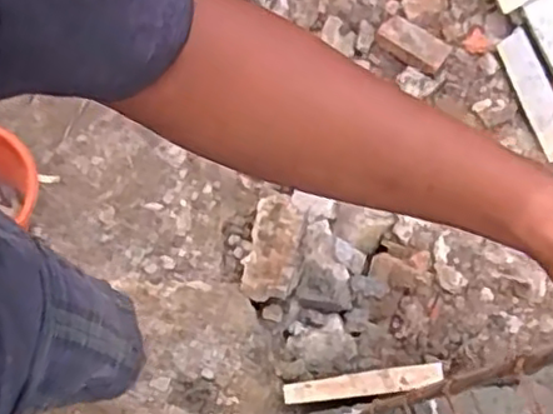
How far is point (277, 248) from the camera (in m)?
1.546
